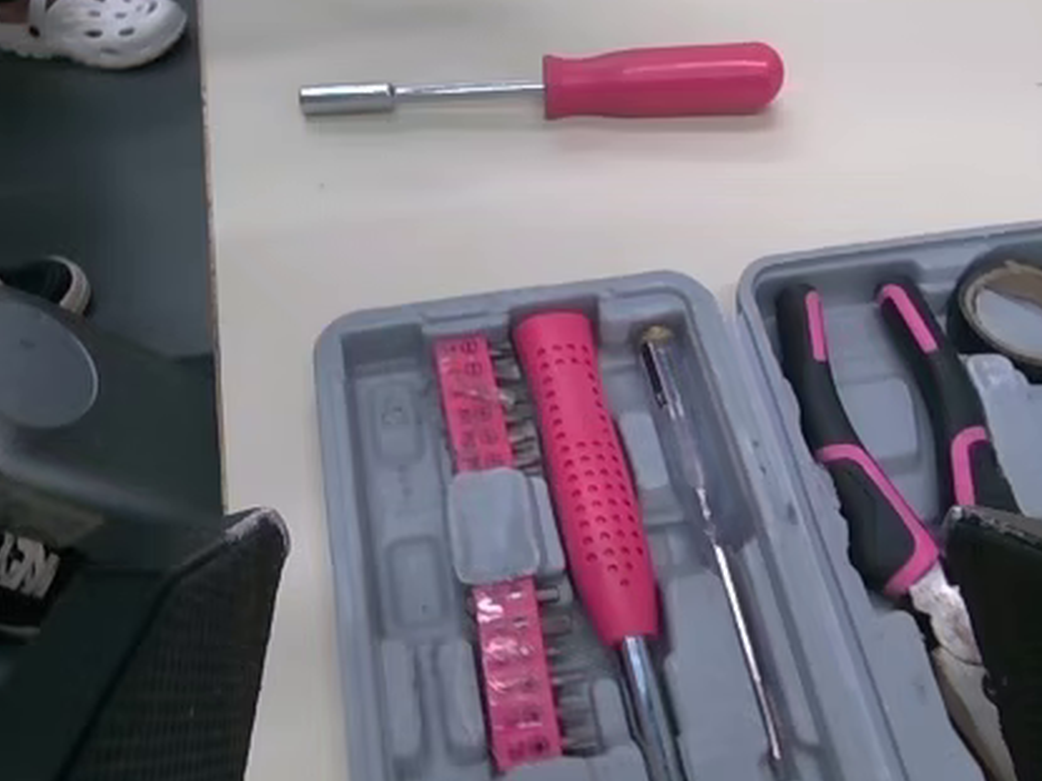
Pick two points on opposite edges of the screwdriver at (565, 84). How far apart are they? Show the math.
Physical size ≈ 17.3 cm
Edges: (299, 94), (781, 77)
Apparent size = √((781 - 299)² + (94 - 77)²) = 482 px
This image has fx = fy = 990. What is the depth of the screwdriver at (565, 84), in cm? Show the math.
Depth = focal length · physical size / apparent size = 990 · 17.3 / 482 = 35.5 cm
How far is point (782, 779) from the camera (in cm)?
23.6
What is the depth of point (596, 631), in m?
0.25
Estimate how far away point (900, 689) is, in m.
0.24
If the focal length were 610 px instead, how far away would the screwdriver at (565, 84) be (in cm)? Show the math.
Depth = focal length · physical size / apparent size = 610 · 17.3 / 482 = 21.9 cm
